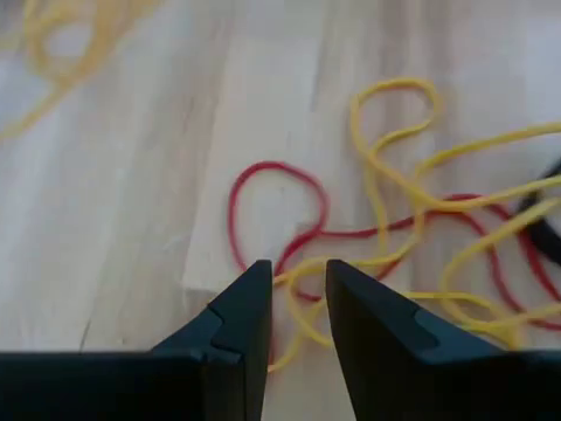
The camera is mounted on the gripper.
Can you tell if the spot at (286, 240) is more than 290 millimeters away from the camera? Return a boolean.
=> false
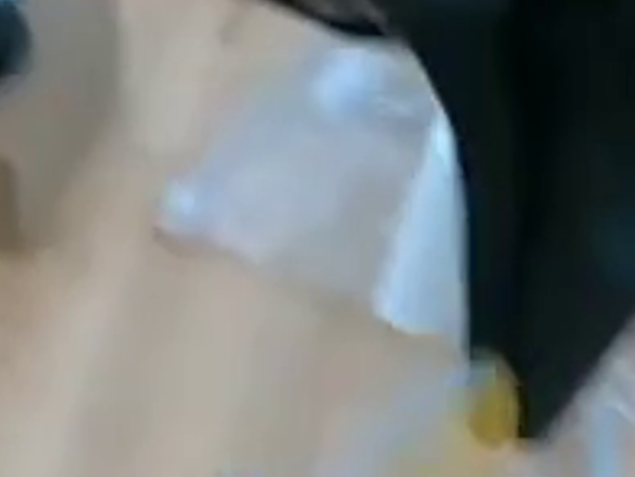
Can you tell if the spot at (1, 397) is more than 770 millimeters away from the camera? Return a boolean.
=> false
